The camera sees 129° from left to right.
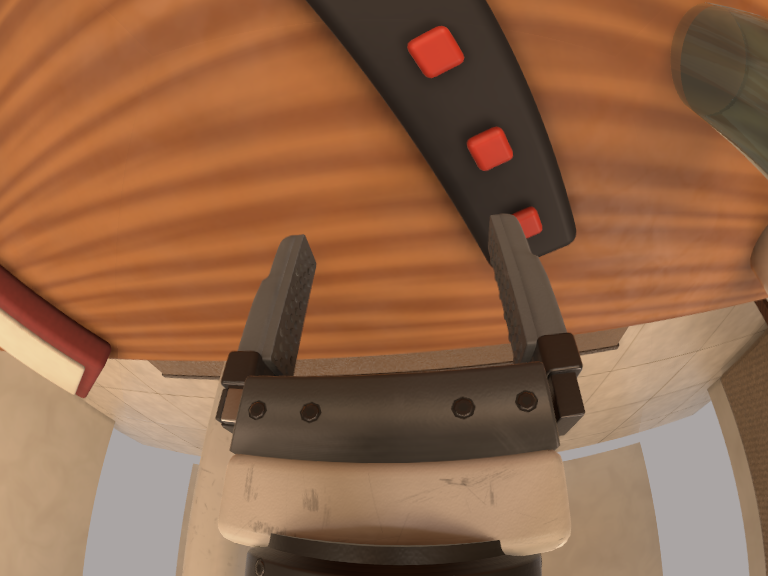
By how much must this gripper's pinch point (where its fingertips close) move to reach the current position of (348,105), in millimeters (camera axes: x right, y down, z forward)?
(-20, -60, 3)

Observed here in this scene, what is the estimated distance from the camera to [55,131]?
0.392 ft

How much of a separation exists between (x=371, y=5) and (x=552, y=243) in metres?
0.141

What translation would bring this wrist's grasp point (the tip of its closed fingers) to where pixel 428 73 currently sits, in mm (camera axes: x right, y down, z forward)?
(10, -55, -28)

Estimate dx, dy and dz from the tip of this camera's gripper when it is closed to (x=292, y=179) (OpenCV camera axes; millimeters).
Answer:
(-51, -35, 30)

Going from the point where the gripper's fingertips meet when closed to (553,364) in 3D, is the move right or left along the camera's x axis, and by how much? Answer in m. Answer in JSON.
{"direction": "right", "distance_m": 0.036}

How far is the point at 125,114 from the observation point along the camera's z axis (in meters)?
0.123

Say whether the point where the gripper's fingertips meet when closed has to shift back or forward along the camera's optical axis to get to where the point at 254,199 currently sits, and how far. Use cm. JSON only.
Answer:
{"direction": "forward", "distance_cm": 3.9}

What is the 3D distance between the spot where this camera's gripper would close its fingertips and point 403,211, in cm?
5.0

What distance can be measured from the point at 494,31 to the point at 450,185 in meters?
0.069

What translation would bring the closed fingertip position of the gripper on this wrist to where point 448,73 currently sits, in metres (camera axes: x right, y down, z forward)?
(0.018, -0.059, -0.024)

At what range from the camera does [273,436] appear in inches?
2.56

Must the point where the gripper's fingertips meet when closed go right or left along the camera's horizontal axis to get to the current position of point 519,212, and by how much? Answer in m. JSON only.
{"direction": "right", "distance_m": 0.058}

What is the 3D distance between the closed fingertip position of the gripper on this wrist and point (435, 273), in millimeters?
84

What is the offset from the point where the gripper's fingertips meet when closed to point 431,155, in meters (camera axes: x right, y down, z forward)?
(0.014, -0.036, 0.004)

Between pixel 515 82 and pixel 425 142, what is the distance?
4.4 cm

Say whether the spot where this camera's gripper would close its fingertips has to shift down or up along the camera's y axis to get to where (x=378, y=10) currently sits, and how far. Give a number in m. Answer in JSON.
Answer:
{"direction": "up", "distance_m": 0.074}

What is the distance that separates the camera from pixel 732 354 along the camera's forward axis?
1.335 metres

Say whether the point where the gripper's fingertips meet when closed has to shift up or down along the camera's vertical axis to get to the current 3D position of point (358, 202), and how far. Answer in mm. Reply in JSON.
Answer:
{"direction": "up", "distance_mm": 25}

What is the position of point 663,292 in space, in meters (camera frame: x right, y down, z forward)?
(0.232, 0.004, 0.218)
